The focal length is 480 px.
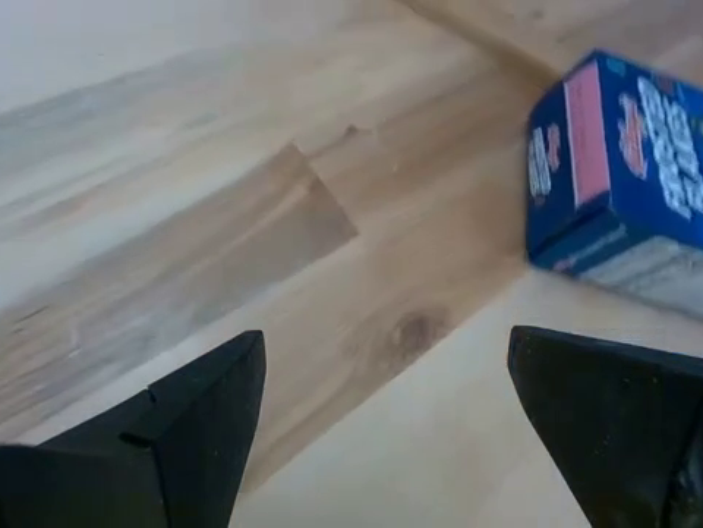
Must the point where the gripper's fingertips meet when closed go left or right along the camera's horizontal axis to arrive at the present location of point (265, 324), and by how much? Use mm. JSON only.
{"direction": "left", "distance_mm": 33}

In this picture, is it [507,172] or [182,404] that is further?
[507,172]

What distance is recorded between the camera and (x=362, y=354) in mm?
145

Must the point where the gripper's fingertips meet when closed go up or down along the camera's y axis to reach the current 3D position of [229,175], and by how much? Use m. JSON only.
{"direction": "up", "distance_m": 0.049}

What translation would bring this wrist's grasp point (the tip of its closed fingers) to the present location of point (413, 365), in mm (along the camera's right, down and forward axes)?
(11, 12, 40)

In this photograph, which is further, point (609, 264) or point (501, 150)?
point (501, 150)

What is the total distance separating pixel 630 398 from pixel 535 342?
26 mm

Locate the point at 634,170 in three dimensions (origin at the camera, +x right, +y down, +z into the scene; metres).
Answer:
(0.090, -0.030, 0.152)

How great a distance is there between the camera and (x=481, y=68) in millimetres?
216

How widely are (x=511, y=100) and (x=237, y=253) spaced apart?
0.14m

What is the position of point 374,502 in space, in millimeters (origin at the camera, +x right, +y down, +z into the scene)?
(6, 66, 130)

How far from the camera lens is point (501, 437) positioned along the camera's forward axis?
0.488 feet

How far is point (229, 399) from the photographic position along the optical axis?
0.272 ft

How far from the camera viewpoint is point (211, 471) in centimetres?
7.5

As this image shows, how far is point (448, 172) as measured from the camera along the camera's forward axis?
0.607ft

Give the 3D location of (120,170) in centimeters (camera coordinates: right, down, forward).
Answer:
(-7.1, -2.9, 14.5)

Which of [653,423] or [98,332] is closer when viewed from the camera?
[653,423]

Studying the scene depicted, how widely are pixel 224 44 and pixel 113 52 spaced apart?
1.54 inches

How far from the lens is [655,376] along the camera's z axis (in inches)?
2.77

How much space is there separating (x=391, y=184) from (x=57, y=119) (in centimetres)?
11.1

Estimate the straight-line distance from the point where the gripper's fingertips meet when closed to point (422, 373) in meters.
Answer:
0.04

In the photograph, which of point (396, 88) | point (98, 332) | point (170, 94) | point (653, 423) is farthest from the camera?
point (396, 88)

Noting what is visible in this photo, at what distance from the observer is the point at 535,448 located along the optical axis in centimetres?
15.1

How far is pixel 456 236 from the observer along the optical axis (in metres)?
0.17

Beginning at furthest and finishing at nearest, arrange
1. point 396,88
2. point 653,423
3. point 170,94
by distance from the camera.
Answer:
point 396,88
point 170,94
point 653,423

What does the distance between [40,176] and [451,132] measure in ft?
0.48
